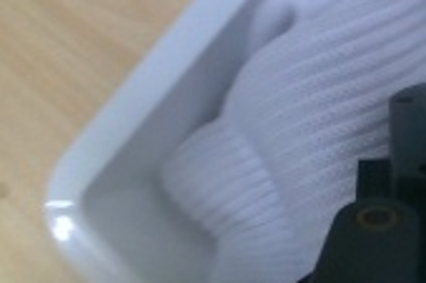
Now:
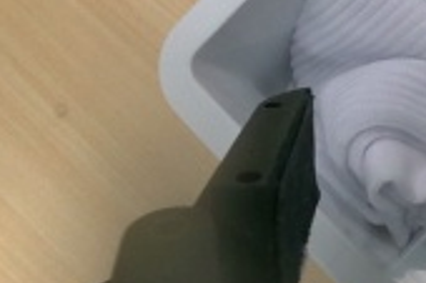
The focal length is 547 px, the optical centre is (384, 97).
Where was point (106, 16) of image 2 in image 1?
[41, 86]
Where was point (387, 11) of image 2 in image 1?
[315, 115]
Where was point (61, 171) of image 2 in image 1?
[5, 255]
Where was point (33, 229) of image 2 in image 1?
out of view
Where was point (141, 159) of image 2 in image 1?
hidden
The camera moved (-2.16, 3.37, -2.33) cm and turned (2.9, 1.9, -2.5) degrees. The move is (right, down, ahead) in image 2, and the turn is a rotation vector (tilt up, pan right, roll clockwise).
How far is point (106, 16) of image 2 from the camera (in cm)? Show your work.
Match in image 1: (41, 86)
Lens distortion: small
Corrected for the turn = (41, 86) rotated by (-2.9, -1.9, 2.5) degrees = (16, 98)
Shift in x = 16 - 106 = -90 px
Pixels from centre = 16 - 384 = -368 px
Depth = (focal length · move right - pixels from centre · move ahead) / shift = (547 · (-2.16) - (-368) · (-2.33)) / (-90) = (-1181.52 - 857.44) / (-90) = -2038.96 / (-90) = 22.7 cm
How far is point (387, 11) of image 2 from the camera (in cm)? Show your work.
Match in image 1: (315, 115)
Lens distortion: small
Corrected for the turn = (315, 115) rotated by (-2.9, -1.9, 2.5) degrees = (295, 139)
Shift in y = 139 - 11 = 128 px
Pixels from centre = 139 - 97 = 42 px
Depth = (focal length · move down - pixels from centre · move ahead) / shift = (547 · 3.37 - 42 · (-2.33)) / 128 = (1843.39 - (-97.86)) / 128 = 1941.25 / 128 = 15.2 cm
